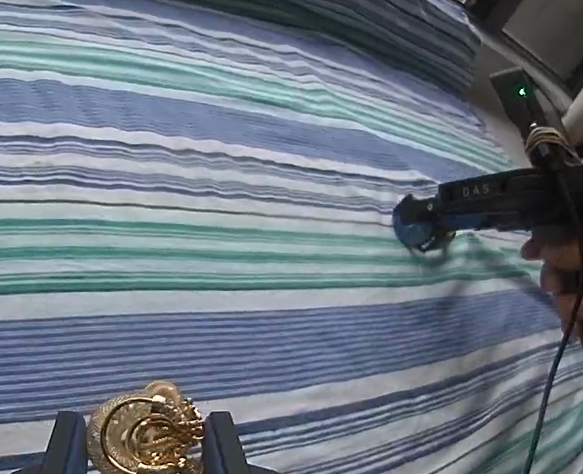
> If I'm looking through this camera, how far away is the surface at column 102, row 258?
The camera is 276 mm from the surface at column 102, row 258.
> Camera distance of the surface at column 193, row 127?
Roughly 406 mm.
> What's the distance between the surface at column 102, row 258 and the surface at column 212, row 111?
roughly 202 mm
> Estimate, in the real 3D scene, the distance from the surface at column 103, row 283 to the surface at column 193, row 127.
Just about 182 mm.
> depth of the surface at column 320, row 423
287 mm or so.
> I'm trying to figure out if the surface at column 576, row 278 or the surface at column 403, row 258 is closer to the camera. Which?
The closer one is the surface at column 576, row 278.
